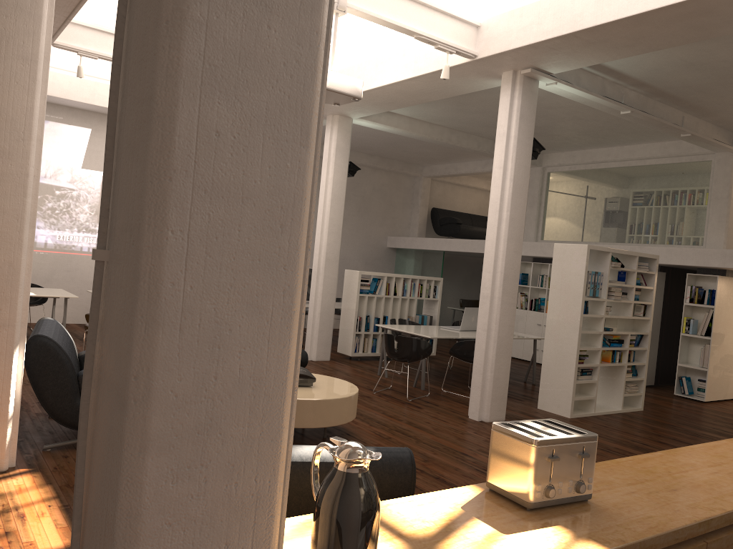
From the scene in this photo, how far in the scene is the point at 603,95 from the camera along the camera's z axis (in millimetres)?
9985

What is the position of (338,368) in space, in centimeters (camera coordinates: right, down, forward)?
(-55, 182, 1228)

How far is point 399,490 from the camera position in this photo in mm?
3284

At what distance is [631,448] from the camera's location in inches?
328

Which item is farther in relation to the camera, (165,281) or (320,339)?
(320,339)

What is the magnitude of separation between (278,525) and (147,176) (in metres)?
0.93

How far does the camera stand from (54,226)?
47.7ft

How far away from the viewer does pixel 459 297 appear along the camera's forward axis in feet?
72.7

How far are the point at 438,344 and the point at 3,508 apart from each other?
13.7m

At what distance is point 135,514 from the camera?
1.39m

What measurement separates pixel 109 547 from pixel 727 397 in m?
14.0

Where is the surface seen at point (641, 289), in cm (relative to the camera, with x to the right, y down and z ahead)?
(469, 25, 1085)

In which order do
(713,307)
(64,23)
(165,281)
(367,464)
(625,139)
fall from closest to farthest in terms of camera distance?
(165,281) → (367,464) → (64,23) → (713,307) → (625,139)

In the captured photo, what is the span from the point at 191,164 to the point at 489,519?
1.80 m

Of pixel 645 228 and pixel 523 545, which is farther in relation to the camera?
pixel 645 228

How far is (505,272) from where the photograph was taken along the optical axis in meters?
8.98

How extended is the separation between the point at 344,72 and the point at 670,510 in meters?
9.82

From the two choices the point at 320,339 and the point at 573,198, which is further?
the point at 573,198

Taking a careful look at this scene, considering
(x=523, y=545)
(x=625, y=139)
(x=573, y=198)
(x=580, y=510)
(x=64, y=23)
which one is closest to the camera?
(x=523, y=545)

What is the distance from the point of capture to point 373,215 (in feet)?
64.8

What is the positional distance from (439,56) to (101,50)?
18.0ft

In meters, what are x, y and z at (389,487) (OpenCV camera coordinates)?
(0.12, 1.10, 3.27)

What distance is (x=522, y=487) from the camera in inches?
102
